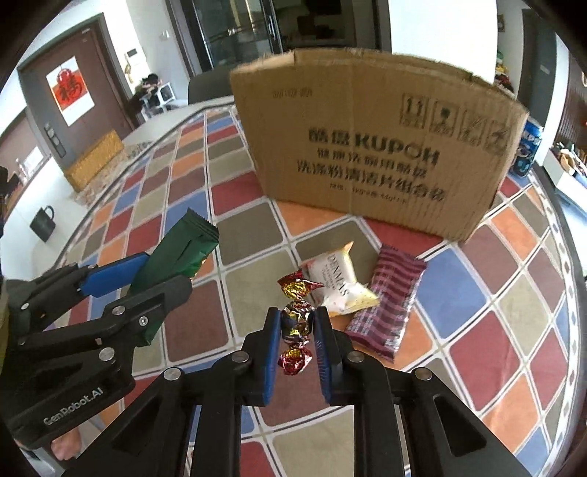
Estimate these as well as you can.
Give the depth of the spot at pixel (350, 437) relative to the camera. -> Looks like 11.6 centimeters.
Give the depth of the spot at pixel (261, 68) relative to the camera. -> Looks like 12.3 centimeters.
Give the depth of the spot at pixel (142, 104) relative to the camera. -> Looks like 137.0 centimeters.
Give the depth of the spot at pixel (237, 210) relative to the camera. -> Looks like 25.9 centimeters.
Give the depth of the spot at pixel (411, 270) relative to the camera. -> Looks like 17.4 centimeters.
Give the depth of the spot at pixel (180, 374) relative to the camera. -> Looks like 6.1 centimeters.
